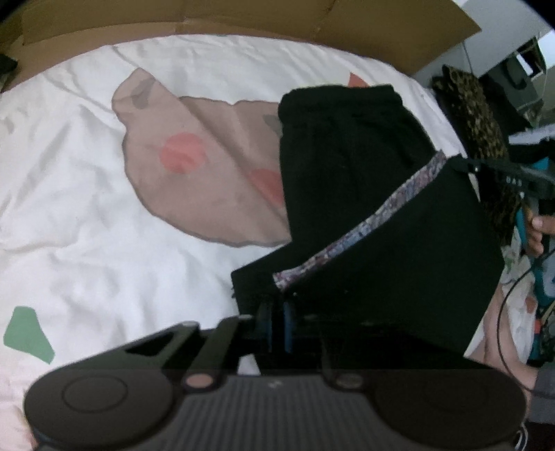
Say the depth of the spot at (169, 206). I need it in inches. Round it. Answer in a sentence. Measured from the camera, the spot at (169, 206) is 7 inches away.
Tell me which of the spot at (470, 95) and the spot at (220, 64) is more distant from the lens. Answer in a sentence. Looking at the spot at (470, 95) and the spot at (220, 64), the one further back is the spot at (470, 95).
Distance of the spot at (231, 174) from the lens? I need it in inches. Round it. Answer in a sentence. The spot at (231, 174) has a depth from the camera of 8 inches.
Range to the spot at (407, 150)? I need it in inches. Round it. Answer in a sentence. The spot at (407, 150) has a depth from the camera of 10 inches.
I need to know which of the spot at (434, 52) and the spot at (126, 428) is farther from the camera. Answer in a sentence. Between the spot at (126, 428) and the spot at (434, 52), the one that lies farther from the camera is the spot at (434, 52).
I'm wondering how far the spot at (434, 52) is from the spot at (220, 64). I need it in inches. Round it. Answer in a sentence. Measured in 3D, the distance from the spot at (220, 64) to the spot at (434, 52) is 16 inches.
